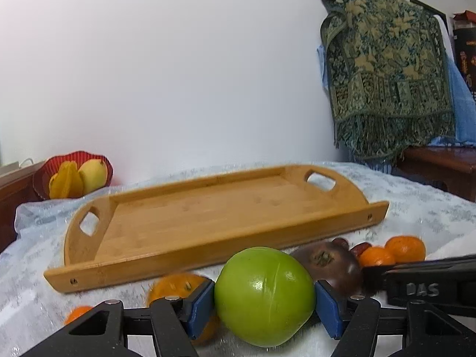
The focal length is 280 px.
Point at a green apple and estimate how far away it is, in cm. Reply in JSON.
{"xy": [264, 292], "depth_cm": 12.8}
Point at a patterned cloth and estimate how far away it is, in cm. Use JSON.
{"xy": [389, 93], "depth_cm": 81.1}
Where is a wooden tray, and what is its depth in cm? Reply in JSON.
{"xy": [189, 224], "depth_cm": 33.4}
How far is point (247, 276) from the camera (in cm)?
13.4
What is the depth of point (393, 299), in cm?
14.7
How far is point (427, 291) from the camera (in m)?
0.124
